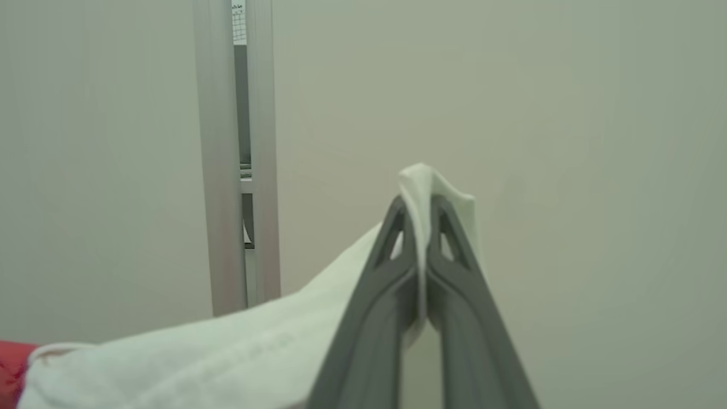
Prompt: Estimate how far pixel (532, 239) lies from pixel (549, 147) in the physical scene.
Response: 11.0 cm

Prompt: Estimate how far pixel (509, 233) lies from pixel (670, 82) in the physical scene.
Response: 24.7 cm

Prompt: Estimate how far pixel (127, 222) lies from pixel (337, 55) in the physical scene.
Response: 33.9 cm

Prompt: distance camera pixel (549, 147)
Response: 46.1 cm

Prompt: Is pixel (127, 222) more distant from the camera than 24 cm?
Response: yes

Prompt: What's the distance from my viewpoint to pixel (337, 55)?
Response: 48.1 cm

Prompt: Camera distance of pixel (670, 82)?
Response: 42.5 cm

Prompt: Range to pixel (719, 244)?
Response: 44.8 cm

